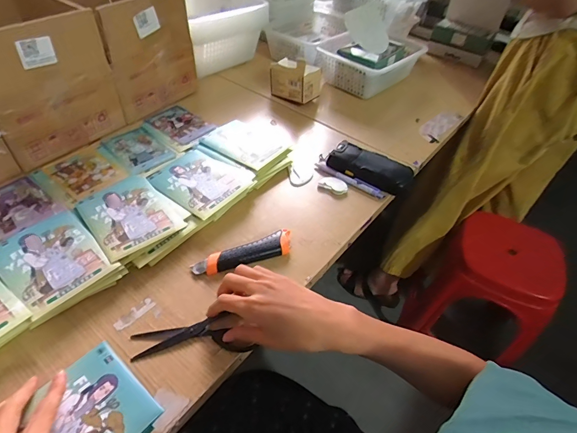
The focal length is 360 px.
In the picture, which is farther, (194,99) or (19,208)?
(194,99)

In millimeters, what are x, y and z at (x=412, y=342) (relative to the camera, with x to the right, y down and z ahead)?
(142, 144, 409)

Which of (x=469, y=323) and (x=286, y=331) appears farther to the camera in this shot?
(x=469, y=323)

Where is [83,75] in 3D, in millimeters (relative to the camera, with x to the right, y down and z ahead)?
(-349, -239, 610)

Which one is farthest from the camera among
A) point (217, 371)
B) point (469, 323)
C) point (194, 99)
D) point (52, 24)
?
point (469, 323)

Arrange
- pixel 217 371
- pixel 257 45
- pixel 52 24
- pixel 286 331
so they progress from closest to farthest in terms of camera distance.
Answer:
1. pixel 286 331
2. pixel 217 371
3. pixel 52 24
4. pixel 257 45

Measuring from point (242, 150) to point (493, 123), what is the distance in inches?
23.18

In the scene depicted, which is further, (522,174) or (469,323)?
(469,323)

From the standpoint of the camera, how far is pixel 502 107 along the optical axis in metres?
0.840

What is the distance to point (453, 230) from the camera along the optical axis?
108.6cm

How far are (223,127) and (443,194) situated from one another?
0.676 m

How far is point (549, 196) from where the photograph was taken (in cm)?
111.8

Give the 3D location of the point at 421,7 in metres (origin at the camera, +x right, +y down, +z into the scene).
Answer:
(0.411, -0.643, 1.103)

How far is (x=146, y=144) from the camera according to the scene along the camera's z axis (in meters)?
0.682

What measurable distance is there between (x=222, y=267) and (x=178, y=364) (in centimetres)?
13.5

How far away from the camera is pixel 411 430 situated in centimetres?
88.5

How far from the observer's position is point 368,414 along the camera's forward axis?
3.004ft

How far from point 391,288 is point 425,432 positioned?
1.575 ft

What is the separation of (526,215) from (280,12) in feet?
3.273

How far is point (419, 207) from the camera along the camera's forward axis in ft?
3.595

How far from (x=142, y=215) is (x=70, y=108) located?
0.884 feet

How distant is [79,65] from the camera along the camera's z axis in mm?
596

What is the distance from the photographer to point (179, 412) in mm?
374
